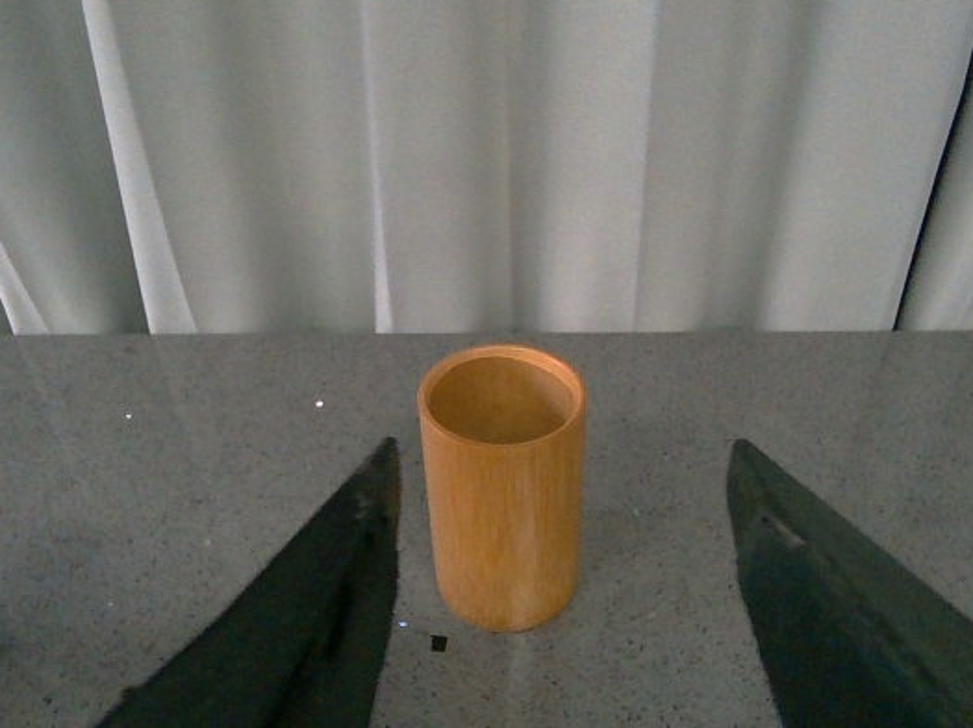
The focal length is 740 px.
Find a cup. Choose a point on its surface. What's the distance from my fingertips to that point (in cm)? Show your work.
Where the fingertips would meet: pixel (548, 458), depth ≈ 10.0 cm
Cup: pixel (503, 408), depth ≈ 41.1 cm
Ahead = object depth - fingertip depth = 41.1 - 10.0 = 31.1 cm
Right of the fingertips ≈ -0.1 cm
Down from the fingertips ≈ 4.1 cm
Straight-line distance = √(ahead² + right² + down²) = √(31.1² + (-0.1)² + 4.1²) = 31.4 cm
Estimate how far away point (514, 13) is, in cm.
53.8
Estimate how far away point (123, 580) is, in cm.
42.7
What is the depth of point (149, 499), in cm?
48.1
